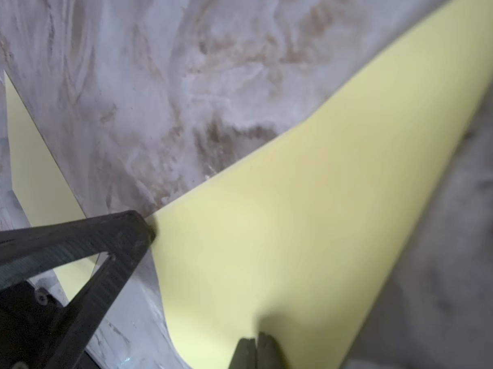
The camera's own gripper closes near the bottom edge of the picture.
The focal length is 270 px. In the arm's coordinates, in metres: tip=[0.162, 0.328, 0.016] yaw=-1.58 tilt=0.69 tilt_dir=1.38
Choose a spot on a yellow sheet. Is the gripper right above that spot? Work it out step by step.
Yellow sheet: pixel (277, 247)
Spot straight below the gripper: (264, 346)
Offset right in the image: about 0.005 m
Offset up in the image: about 0.040 m
Image right, in the arm's axes = (cos(yaw), sin(yaw)) = (cos(-1.58), sin(-1.58)) = (-0.009, -1.000)
Image up, in the arm's axes = (-sin(yaw), cos(yaw)) = (1.000, -0.009)
Move = offset right * image right + offset up * image up = 0.005 * (-0.009, -1.000) + 0.040 * (1.000, -0.009) = (0.040, -0.005) m
Target = tip + move = (0.162, 0.328) + (0.040, -0.005) = (0.202, 0.323) m
Length of the move = sqrt(0.040^2 + (-0.005)^2) = 0.040 m
Lined up (within 0.02 m)? 0.040 >= 0.02, so no
